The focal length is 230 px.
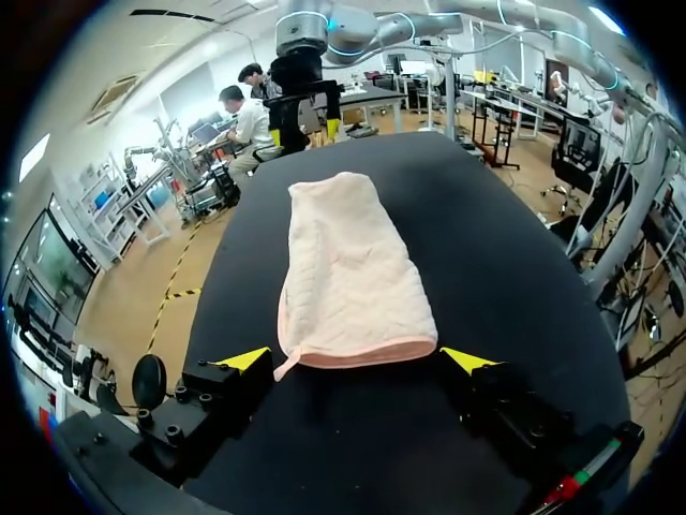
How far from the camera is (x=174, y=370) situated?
1.037 meters

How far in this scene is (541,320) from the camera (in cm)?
22.7

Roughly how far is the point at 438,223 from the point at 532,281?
0.191 m

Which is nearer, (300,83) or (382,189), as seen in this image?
(300,83)

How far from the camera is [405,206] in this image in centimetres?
42.2

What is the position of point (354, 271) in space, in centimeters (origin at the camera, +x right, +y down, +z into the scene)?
(0.2, 0.7, 29.0)

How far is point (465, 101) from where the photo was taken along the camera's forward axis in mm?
3460

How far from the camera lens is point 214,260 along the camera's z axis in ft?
1.393

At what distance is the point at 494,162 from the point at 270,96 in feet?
7.148

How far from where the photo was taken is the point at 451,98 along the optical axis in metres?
1.725

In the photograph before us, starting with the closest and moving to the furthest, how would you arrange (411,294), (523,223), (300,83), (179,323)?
(411,294) < (300,83) < (523,223) < (179,323)

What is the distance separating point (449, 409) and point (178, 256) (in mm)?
2463

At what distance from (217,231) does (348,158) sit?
71.98 inches

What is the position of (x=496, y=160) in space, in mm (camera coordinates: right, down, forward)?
(1498, -1100, 1820)

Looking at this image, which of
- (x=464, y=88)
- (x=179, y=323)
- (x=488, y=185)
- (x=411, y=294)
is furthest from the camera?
(x=464, y=88)

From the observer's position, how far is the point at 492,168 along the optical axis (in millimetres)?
1814

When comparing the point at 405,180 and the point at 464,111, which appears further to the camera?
the point at 464,111

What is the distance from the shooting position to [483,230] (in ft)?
1.148

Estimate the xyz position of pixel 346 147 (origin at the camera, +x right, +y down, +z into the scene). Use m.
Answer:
(-0.019, -0.393, 0.679)

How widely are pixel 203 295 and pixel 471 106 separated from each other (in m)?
5.435

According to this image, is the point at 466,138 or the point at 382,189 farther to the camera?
the point at 466,138

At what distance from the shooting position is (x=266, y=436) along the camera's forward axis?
20.0 centimetres

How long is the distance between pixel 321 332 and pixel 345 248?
0.408ft
